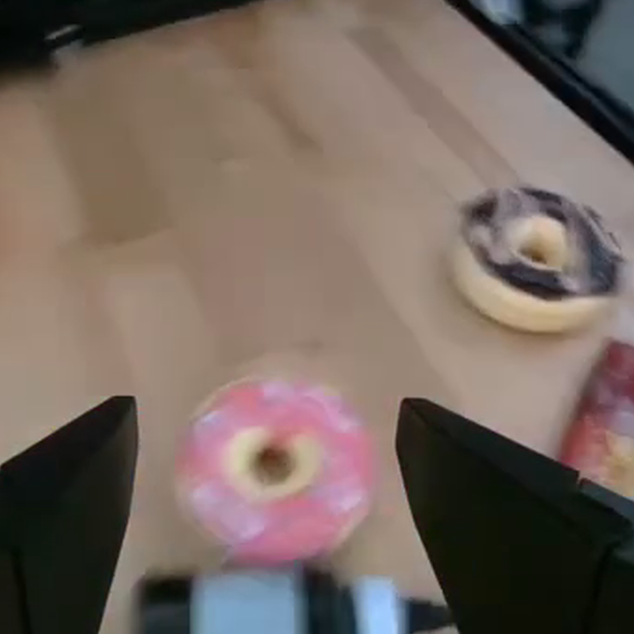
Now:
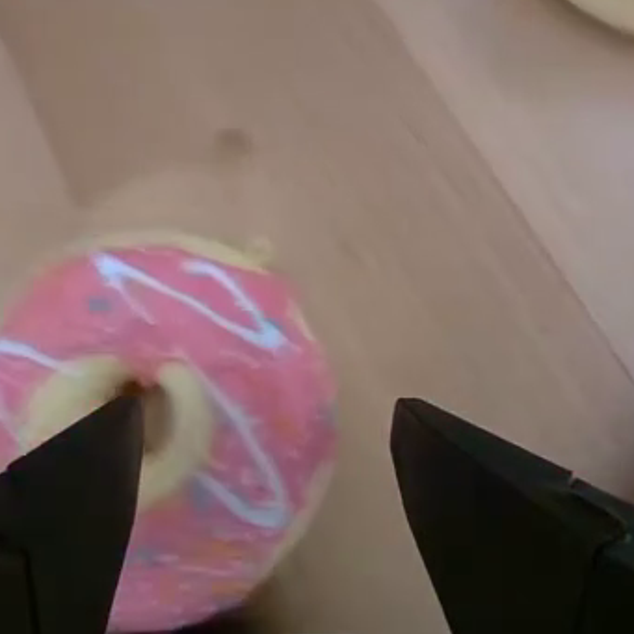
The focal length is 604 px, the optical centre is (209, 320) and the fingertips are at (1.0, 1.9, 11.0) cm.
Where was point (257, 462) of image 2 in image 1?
[342, 484]
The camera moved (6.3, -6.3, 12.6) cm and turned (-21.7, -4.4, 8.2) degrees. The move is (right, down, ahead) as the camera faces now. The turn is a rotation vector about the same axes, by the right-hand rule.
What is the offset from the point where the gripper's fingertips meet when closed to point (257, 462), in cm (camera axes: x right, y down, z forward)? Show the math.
In image 1: (342, 484)
Lens distortion: small
Without the rotation = (342, 484) rotated by (21.7, 4.4, -8.2) degrees = (394, 229)
Disparity in y = 229 − 462 = -233 px
Pixels from centre = 229 − 320 = -91 px
Depth = (focal length × move down − pixels from centre × move ahead) ÷ disparity = (604 × (-6.3) − (-91) × 12.6) ÷ (-233) = (-3805.2 − (-1146.6)) ÷ (-233) = -2658.6 ÷ (-233) = 11.4 cm
Right of the camera = (x − centre x) × depth ÷ focal length = (257 − 209) × 11.4 ÷ 604 = 0.9 cm
Down from the camera = (y − centre y) × depth ÷ focal length = (462 − 320) × 11.4 ÷ 604 = 2.7 cm
Offset = (right, down, depth) − fingertips = (0.9, 2.7, 11.4) − (1.0, 1.9, 11.0) = (-0.1, 0.8, 0.4) cm
Would the fingertips close on that exact spot? yes
